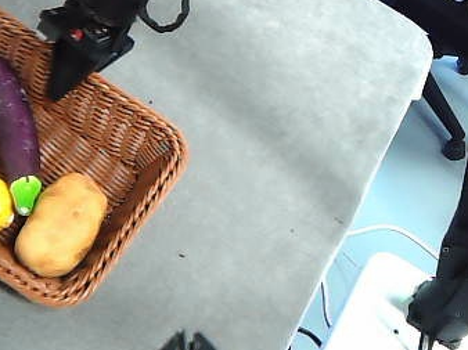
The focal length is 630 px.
If pixels are streamed from the bottom row upward, does the eggplant arrive before the potato?
A) yes
B) no
-> B
If a printed copy of the photo were rotated by 180 degrees twice, where would the eggplant be, right or left?
A) left
B) right
-> A
